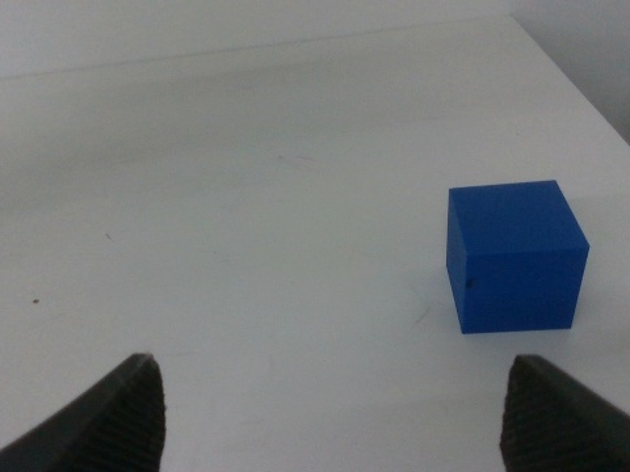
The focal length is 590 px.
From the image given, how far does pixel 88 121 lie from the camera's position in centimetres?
51.6

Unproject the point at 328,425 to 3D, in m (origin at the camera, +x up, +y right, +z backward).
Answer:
(-0.082, 0.006, -0.257)

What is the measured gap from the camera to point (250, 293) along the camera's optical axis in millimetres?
325

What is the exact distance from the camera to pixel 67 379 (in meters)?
0.292

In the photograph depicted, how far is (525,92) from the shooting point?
47.1cm

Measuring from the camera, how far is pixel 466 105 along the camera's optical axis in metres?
0.465

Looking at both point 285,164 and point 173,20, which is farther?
point 173,20

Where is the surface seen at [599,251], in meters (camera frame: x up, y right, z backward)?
(-0.008, 0.152, -0.323)

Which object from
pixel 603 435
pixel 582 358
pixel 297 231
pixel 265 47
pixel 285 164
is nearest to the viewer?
pixel 603 435

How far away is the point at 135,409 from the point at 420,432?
0.176 metres

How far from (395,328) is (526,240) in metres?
0.077

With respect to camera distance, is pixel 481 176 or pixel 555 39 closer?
pixel 481 176

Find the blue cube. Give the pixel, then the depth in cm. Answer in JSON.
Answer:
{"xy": [517, 256], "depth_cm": 25.6}

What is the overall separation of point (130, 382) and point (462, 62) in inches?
19.43

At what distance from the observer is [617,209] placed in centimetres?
34.8

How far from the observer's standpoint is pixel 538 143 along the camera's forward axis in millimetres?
411

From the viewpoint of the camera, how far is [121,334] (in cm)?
31.2

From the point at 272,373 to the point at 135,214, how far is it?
0.562 feet
